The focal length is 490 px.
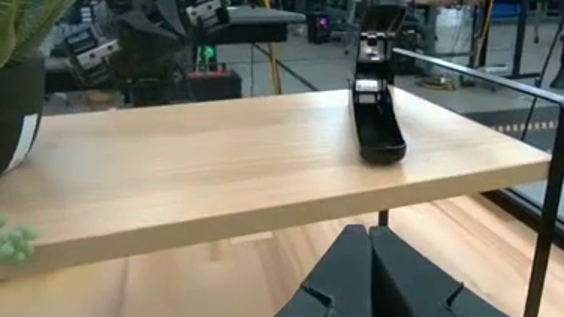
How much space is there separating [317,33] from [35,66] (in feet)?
21.79

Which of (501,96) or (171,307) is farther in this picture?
(501,96)

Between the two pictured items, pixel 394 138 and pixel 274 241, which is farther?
pixel 274 241

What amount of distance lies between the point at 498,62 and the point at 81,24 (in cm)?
563.6

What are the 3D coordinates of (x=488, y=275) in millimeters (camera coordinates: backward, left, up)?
(-393, -174, -99)

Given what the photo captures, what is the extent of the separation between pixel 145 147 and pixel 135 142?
1.3 cm

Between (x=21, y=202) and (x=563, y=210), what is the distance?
262.0 cm

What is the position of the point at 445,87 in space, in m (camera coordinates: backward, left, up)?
(-4.901, -1.694, 0.735)

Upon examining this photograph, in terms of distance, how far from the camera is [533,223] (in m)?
0.47

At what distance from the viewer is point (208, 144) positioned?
0.28 metres

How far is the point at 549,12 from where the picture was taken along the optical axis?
19.525ft

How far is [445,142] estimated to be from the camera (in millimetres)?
279

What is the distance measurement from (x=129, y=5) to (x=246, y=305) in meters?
0.35

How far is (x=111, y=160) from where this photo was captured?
0.883ft

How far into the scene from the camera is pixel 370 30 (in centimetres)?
28.8

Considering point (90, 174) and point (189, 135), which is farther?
point (189, 135)

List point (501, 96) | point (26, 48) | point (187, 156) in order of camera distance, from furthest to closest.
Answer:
point (501, 96) > point (187, 156) > point (26, 48)

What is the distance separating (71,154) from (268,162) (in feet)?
0.37

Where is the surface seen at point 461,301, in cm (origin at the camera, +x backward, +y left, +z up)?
(-6.7, -2.6, -2.0)

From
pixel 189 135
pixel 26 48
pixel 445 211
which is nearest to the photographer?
pixel 26 48

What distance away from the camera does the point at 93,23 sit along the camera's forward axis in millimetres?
536

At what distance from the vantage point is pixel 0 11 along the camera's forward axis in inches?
8.46

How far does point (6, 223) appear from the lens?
0.20 metres
